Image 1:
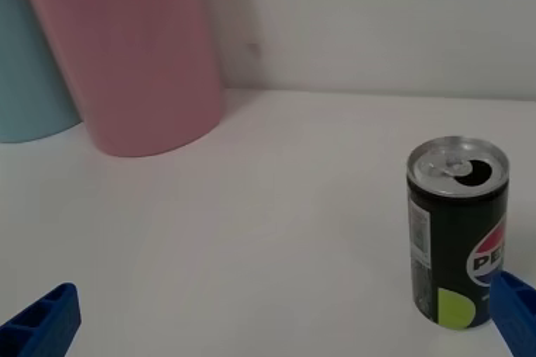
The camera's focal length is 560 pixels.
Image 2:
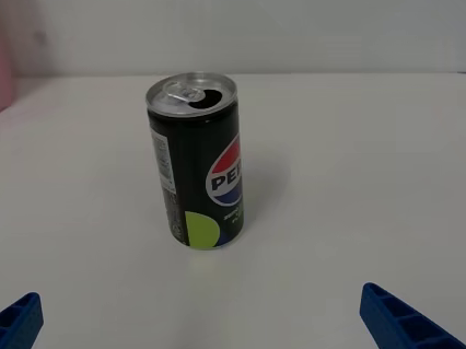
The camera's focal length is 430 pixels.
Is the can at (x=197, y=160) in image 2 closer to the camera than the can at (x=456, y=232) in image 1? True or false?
True.
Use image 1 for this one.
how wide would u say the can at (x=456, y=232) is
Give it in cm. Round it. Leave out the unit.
5
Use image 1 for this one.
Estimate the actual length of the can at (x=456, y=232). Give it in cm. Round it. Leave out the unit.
11
